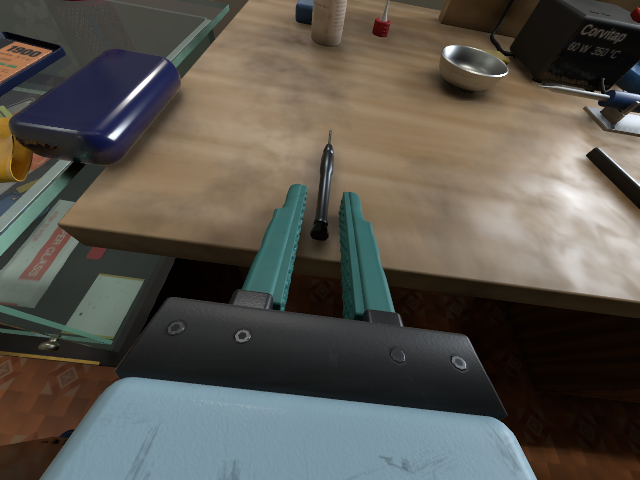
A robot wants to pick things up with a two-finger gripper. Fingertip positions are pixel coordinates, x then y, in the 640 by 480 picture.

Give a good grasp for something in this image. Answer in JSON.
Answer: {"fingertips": [[304, 180], [345, 186]]}

